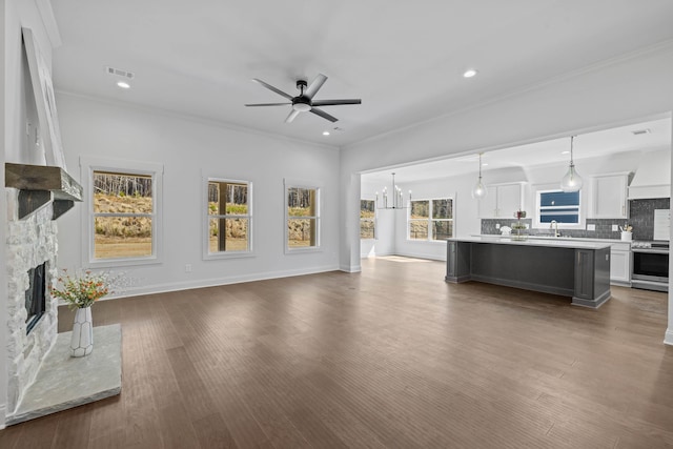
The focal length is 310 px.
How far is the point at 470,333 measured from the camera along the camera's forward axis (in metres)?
3.44

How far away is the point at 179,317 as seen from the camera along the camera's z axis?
3955 millimetres

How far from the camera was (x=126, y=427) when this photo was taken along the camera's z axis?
73.5 inches

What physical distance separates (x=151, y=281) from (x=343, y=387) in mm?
4208

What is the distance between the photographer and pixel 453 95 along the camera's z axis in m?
4.43

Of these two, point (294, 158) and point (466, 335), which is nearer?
point (466, 335)

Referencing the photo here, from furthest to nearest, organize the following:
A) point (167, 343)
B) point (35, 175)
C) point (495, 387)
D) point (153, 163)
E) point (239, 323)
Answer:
point (153, 163), point (239, 323), point (167, 343), point (495, 387), point (35, 175)

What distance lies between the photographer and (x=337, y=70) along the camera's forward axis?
3746mm

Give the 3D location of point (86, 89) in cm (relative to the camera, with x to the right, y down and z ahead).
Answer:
(-356, -192, 439)

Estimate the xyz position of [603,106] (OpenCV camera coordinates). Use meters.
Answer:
(3.07, -1.36, 3.55)

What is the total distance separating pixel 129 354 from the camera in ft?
9.34

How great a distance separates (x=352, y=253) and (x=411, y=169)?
3194mm

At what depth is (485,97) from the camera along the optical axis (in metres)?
4.47

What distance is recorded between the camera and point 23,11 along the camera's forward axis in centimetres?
231

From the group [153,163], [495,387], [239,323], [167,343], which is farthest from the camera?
[153,163]

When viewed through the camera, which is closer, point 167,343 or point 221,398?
point 221,398

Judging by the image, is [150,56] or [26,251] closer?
[26,251]

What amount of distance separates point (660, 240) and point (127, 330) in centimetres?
929

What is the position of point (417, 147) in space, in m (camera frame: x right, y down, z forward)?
(1.52, -1.43, 5.73)

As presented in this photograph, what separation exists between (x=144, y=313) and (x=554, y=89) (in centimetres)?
606

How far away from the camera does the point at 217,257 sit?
580 centimetres

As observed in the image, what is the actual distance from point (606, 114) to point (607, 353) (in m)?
2.61

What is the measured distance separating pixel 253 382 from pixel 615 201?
27.0 feet
